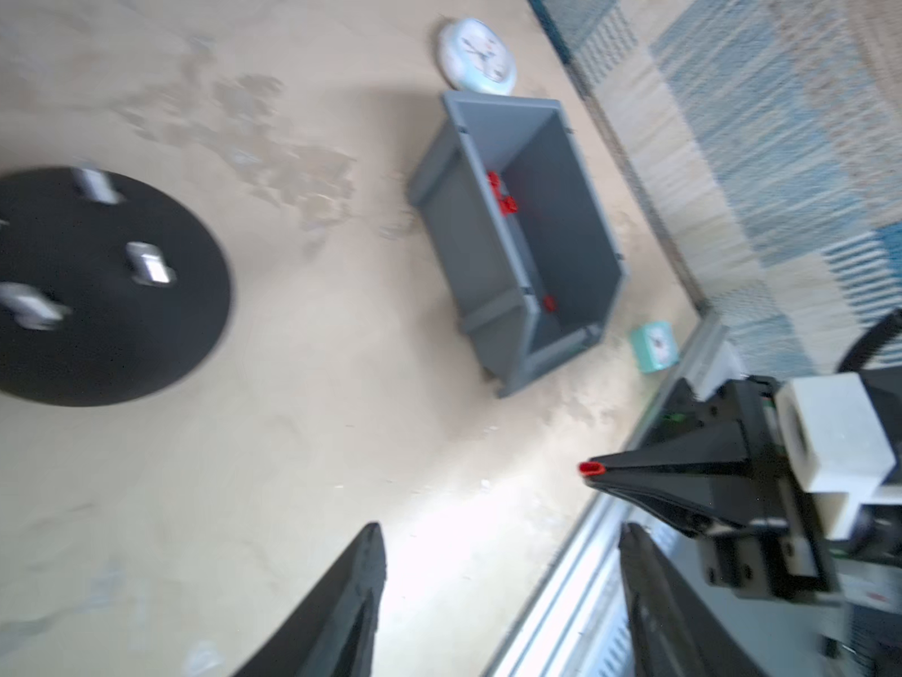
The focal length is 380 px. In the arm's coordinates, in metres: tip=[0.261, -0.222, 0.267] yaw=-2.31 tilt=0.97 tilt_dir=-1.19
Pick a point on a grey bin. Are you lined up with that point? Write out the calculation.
Grey bin: pixel (544, 250)
Spot straight below the gripper: (333, 504)
Error right in the picture ≈ 0.198 m
Error up in the picture ≈ 0.266 m
Picture right, in the arm's axes = (cos(yaw), sin(yaw)) = (cos(-2.31), sin(-2.31)) = (-0.674, -0.739)
Picture up, in the arm's axes = (-sin(yaw), cos(yaw)) = (0.739, -0.674)
Move = error right × picture right + error up × picture up = 0.198 × (-0.674, -0.739) + 0.266 × (0.739, -0.674) = (0.063, -0.326) m
New position = tip + move = (0.261, -0.222) + (0.063, -0.326) = (0.324, -0.548) m
Distance to move = √(0.063² + (-0.326)²) = 0.332 m
Lined up (within 0.02 m)? 0.332 ≥ 0.02, so no
